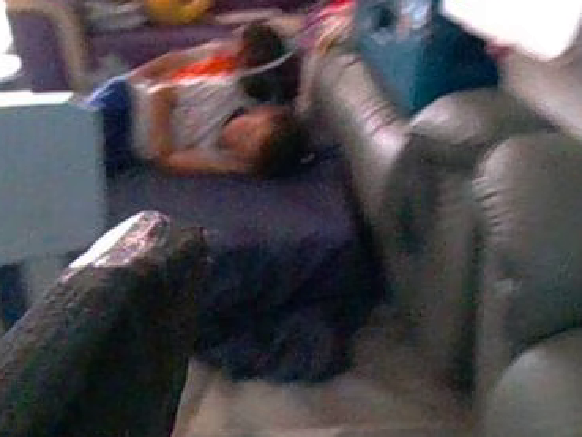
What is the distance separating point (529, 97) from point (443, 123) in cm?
12.2

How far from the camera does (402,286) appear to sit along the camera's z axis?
1135 mm

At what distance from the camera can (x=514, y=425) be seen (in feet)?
1.975

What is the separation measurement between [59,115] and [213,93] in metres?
0.713

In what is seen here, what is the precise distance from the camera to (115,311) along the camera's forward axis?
0.072 metres

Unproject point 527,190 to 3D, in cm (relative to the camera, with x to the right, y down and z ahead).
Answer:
(25.6, -3.1, 66.8)

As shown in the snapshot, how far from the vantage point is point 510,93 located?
2.916ft

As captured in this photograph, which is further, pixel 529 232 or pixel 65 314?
pixel 529 232

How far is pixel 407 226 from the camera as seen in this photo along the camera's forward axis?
40.39 inches

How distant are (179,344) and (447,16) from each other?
101.0 centimetres

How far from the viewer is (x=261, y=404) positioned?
1126 millimetres

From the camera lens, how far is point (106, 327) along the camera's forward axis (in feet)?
0.230

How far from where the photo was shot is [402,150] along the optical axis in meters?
0.987

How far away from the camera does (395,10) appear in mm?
1176

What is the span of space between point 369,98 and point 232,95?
0.342 metres

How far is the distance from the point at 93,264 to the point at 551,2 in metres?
0.695

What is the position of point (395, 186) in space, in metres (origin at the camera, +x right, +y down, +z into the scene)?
(0.167, -0.051, 1.016)

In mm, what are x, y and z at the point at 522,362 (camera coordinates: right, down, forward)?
(234, 145, 629)

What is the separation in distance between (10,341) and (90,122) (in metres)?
0.724
